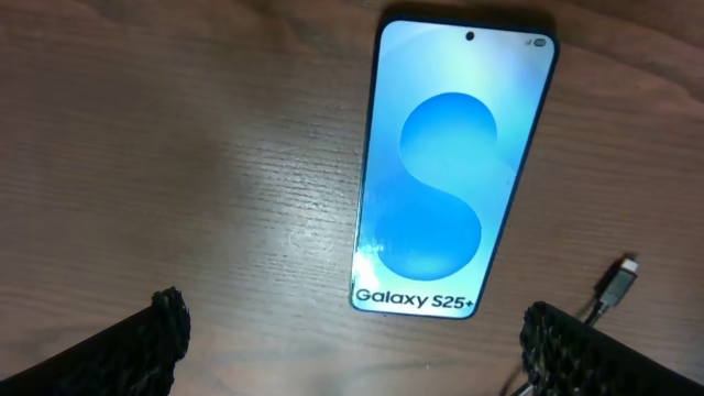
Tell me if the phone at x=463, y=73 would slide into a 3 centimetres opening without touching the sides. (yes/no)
no

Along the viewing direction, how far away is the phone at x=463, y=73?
5.8 inches

